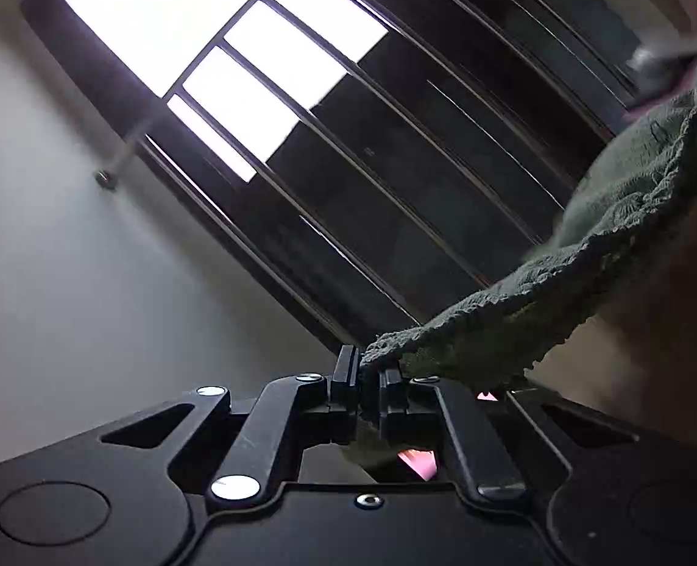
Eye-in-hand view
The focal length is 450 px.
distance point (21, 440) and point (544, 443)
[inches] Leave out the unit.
18.8
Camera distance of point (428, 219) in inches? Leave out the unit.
33.3
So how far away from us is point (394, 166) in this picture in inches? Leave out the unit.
33.6
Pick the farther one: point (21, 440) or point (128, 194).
point (128, 194)
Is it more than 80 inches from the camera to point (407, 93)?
no
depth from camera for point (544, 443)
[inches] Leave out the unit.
2.8
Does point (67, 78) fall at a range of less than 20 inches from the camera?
no
